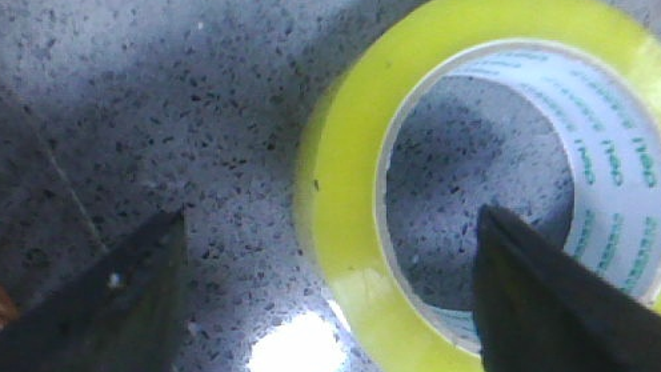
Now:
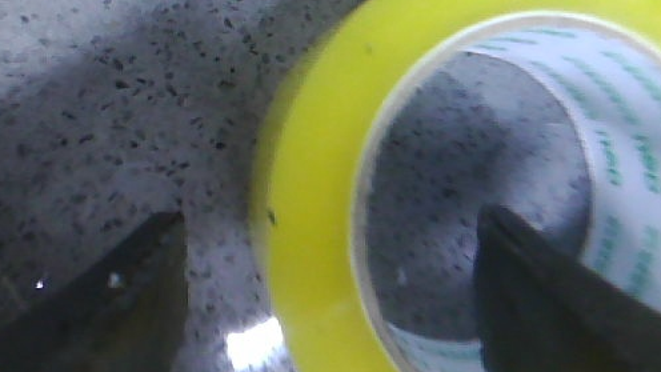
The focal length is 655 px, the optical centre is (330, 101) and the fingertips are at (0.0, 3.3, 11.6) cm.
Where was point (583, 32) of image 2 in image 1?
[553, 55]
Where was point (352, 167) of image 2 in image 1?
[375, 158]
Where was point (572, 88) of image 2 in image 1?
[553, 105]
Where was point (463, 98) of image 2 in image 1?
[465, 113]
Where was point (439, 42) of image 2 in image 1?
[443, 59]
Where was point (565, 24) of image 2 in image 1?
[540, 48]
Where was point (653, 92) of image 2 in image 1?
[611, 103]
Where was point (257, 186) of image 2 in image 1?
[300, 179]
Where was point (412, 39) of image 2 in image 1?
[421, 57]
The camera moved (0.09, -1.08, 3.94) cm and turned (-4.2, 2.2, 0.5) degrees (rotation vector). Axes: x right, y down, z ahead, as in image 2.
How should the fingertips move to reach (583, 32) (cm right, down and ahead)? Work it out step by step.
Match in image 1: (553, 55)
Lens distortion: small
Corrected for the turn = (553, 55) rotated by (4.2, -2.2, -0.5) degrees = (526, 5)
Shift in x = 526 - 583 = -57 px
Pixels from centre = 526 - 330 = 196 px
Depth = (focal length · move right - pixels from centre · move ahead) / shift = (655 · 0.09 - 196 · 3.94) / (-57) = (58.95 - 772.24) / (-57) = -713.29 / (-57) = 12.5 cm
Right of the camera = (x - centre x) · depth / focal length = (583 - 330) · 12.5 / 655 = 4.8 cm
Down from the camera = (y - centre y) · depth / focal length = (32 - 101) · 12.5 / 655 = -1.3 cm
From the fingertips = (right, down, depth) - fingertips = (4.8, -1.3, 12.5) - (0.0, 3.3, 11.6) = (4.8, -4.6, 0.9) cm
Between the fingers? no
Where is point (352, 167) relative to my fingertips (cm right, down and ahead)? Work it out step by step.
Match in image 1: (375, 158)
Lens distortion: small
Corrected for the turn = (375, 158) rotated by (4.2, -2.2, -0.5) degrees = (350, 109)
Shift in y = 109 - 167 = -58 px
Pixels from centre = 109 - 101 = 8 px
Depth = (focal length · move down - pixels from centre · move ahead) / shift = (655 · (-1.08) - 8 · 3.94) / (-58) = (-707.4 - 31.52) / (-58) = -738.92 / (-58) = 12.7 cm
Right of the camera = (x - centre x) · depth / focal length = (352 - 330) · 12.7 / 655 = 0.4 cm
Down from the camera = (y - centre y) · depth / focal length = (167 - 101) · 12.7 / 655 = 1.3 cm
From the fingertips = (right, down, depth) - fingertips = (0.4, 1.3, 12.7) - (0.0, 3.3, 11.6) = (0.4, -2.0, 1.1) cm
Between the fingers? no
